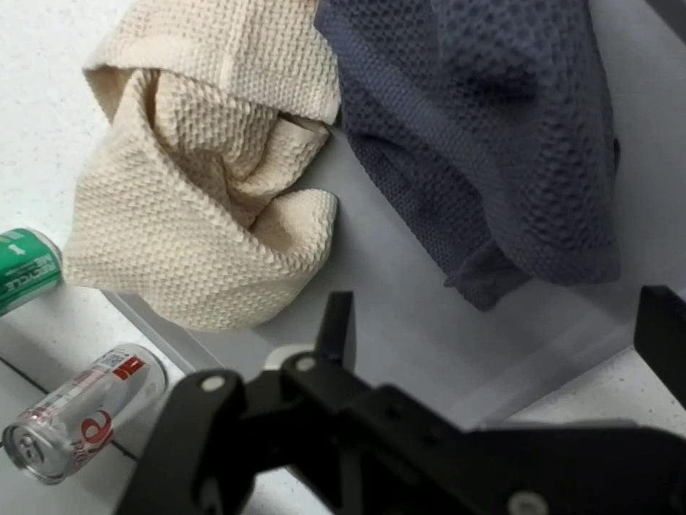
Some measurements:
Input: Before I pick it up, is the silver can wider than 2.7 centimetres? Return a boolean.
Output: true
